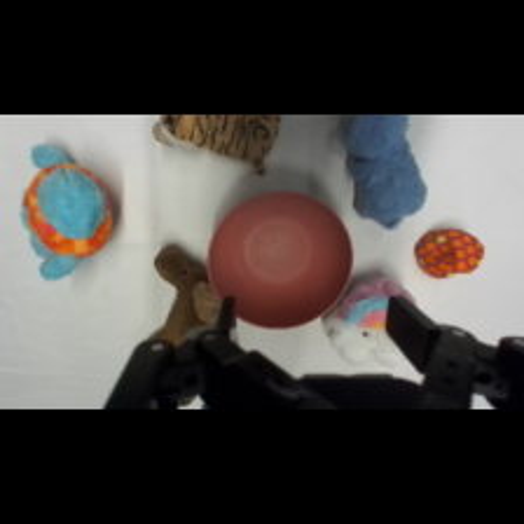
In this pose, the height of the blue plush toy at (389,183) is 7.1cm.
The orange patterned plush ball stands 6.3cm high.
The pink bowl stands 5.5cm high.
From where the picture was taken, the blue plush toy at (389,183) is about 32.3cm away.
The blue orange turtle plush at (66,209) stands 6.6cm high.
